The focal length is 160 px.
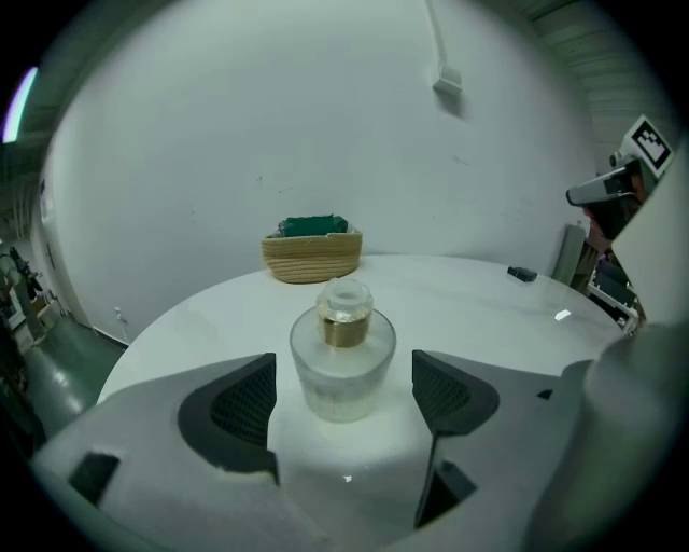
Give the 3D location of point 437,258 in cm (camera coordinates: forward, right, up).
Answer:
(46.6, 28.8, 5.2)

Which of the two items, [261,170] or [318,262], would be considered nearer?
[318,262]

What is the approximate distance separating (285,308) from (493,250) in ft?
2.503

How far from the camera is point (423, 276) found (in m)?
0.334

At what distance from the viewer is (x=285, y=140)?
0.334m

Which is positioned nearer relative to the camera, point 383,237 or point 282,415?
point 282,415

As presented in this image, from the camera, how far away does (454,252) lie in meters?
0.509

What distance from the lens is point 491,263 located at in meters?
0.445

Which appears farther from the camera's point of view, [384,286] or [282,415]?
[384,286]

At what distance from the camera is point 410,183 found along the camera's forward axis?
40.9cm

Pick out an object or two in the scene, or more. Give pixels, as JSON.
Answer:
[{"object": "small frosted glass bottle", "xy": [342, 362]}]

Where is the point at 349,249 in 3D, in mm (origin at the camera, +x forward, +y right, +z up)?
(334, 9, 52)

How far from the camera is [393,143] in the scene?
360 mm

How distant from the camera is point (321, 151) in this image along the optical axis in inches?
14.05

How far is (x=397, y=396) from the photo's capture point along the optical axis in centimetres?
11.2

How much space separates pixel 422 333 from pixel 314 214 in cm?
38.2

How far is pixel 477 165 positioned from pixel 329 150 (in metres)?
0.479

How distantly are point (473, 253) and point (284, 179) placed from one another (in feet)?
2.221
